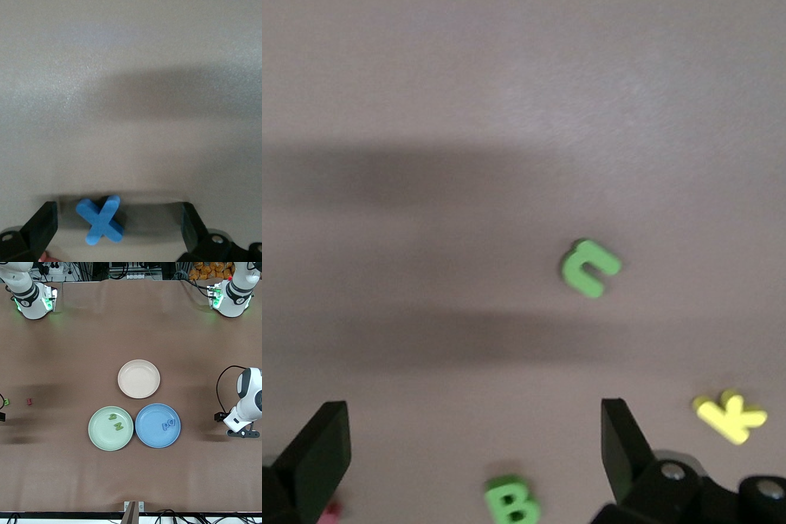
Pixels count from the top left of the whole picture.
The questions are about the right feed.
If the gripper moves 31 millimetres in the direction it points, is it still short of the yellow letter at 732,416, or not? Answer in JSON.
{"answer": true}
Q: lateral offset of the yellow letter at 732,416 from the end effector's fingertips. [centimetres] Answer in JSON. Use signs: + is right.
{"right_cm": 13.1}
